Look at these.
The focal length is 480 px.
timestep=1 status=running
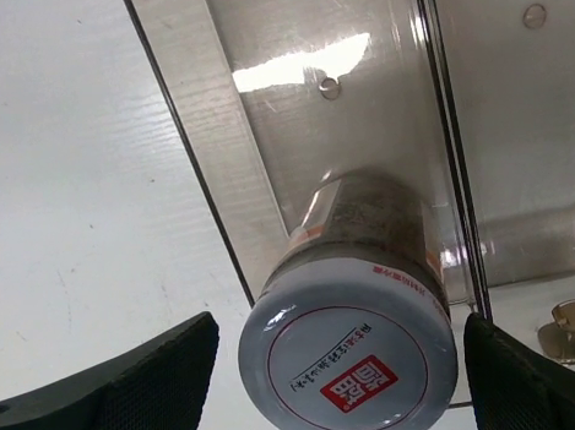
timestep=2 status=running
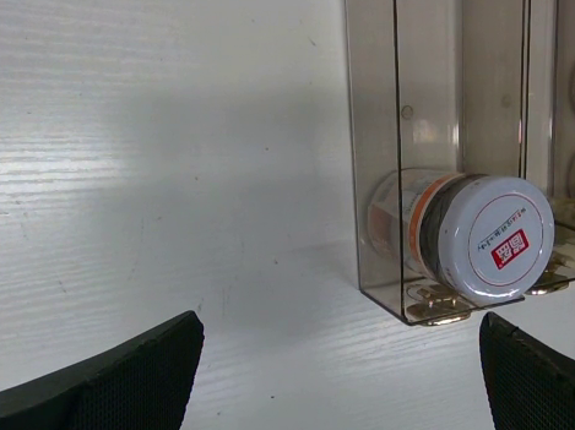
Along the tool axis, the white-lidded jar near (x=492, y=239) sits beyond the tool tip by seven centimetres.
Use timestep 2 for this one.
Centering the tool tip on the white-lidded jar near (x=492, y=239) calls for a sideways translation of seven centimetres right.
